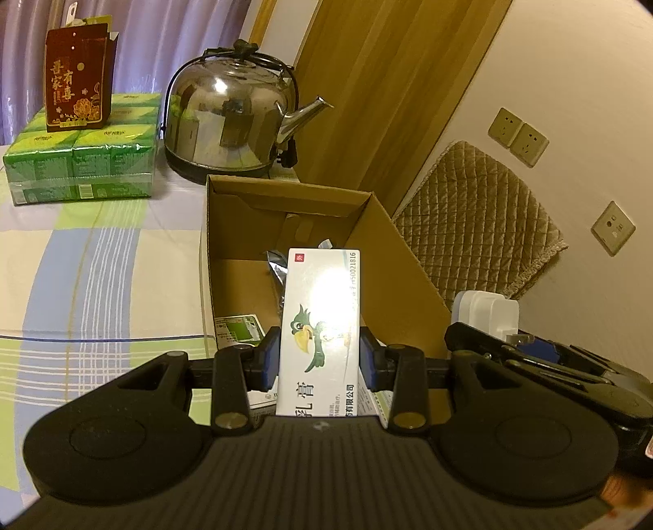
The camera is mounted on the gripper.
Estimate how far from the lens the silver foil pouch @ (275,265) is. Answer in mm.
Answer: That's 354 millimetres.
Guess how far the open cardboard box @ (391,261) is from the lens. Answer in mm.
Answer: 358 millimetres or so.
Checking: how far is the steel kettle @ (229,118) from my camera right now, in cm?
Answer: The depth is 44.8 centimetres.
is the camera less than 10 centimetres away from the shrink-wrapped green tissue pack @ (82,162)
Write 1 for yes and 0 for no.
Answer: 0
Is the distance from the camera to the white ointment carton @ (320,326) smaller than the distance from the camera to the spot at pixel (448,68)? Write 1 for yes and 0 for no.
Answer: 1
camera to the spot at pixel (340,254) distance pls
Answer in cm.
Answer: Maybe 16.1 centimetres.
